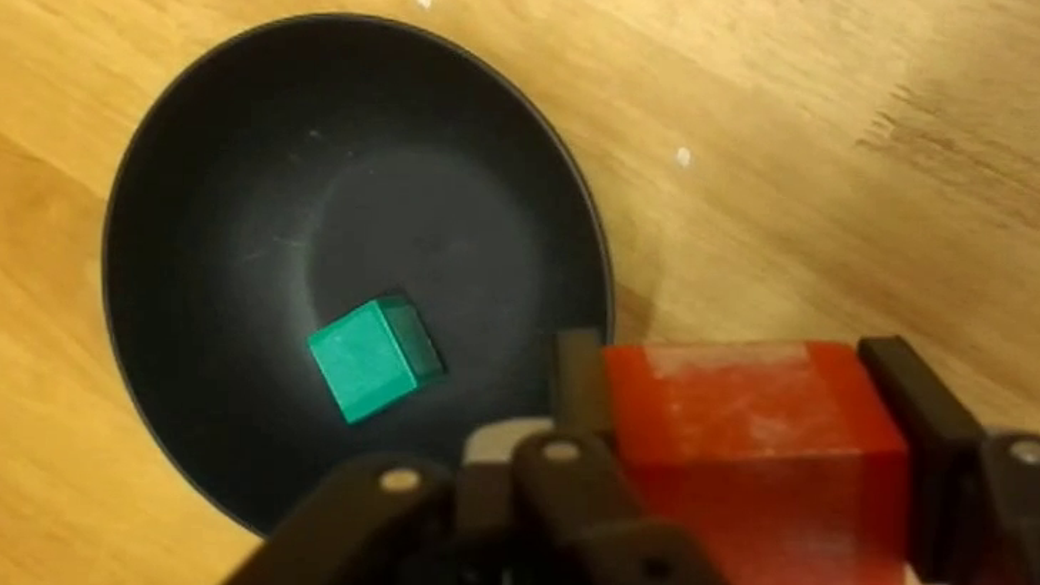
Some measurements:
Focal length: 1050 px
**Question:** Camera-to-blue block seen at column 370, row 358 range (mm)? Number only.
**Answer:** 364

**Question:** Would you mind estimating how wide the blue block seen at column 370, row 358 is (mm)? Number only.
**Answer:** 40

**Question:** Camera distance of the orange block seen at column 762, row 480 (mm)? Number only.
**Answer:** 139

